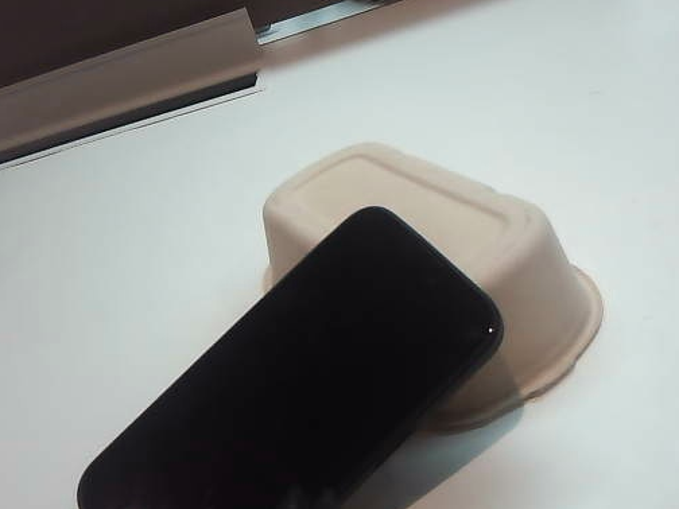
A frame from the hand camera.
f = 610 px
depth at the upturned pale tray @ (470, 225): 25.2 centimeters.
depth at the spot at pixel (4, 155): 73.5 centimeters.
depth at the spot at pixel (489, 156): 39.2 centimeters.
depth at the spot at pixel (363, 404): 20.5 centimeters.
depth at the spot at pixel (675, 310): 24.8 centimeters.
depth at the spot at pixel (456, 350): 20.0 centimeters.
